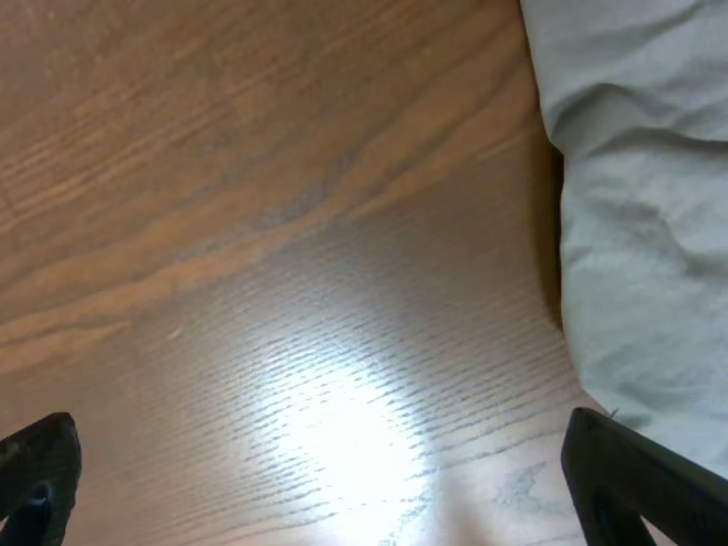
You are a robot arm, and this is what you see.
- the spot at pixel (615, 111) observed depth (metres): 0.228
- the spot at pixel (699, 331) range from camera (metres): 0.246
- the spot at pixel (581, 275) depth estimate (metres): 0.237
- 3D dist the spot at pixel (652, 146) to the spot at pixel (193, 40) (metres): 0.221
